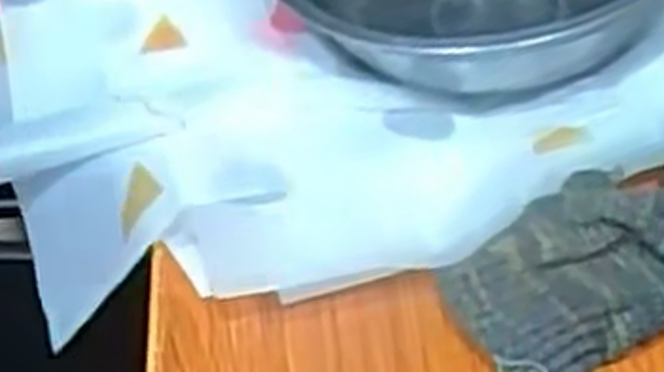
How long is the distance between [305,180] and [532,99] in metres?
0.118

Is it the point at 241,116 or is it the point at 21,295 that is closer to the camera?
the point at 241,116

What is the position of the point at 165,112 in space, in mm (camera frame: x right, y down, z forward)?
(-69, -31, 545)

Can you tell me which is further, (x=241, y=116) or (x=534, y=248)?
(x=241, y=116)

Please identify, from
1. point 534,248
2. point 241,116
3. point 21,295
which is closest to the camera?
point 534,248

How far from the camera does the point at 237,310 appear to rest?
49.0 cm

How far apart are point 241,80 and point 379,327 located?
0.458ft

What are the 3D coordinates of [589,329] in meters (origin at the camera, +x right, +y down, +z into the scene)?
(0.095, 0.053, 0.461)

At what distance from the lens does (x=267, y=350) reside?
48.1 centimetres

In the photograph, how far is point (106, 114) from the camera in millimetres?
551

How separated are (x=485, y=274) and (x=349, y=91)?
127 millimetres

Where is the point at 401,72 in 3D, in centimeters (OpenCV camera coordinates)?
(3.1, -4.9, 55.2)

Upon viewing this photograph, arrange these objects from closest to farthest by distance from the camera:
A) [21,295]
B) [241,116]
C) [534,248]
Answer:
[534,248] < [241,116] < [21,295]

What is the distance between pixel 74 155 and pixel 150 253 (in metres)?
0.066

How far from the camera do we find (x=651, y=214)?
0.476 meters

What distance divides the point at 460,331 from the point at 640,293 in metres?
0.070

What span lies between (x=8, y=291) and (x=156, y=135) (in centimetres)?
39.7

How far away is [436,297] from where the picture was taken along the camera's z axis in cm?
48.5

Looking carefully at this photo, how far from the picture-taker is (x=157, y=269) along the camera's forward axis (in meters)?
0.511

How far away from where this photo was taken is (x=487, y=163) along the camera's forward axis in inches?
20.75

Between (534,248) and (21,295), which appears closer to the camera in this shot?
(534,248)

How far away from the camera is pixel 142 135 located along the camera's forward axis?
1.794 ft

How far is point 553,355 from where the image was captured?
0.455m
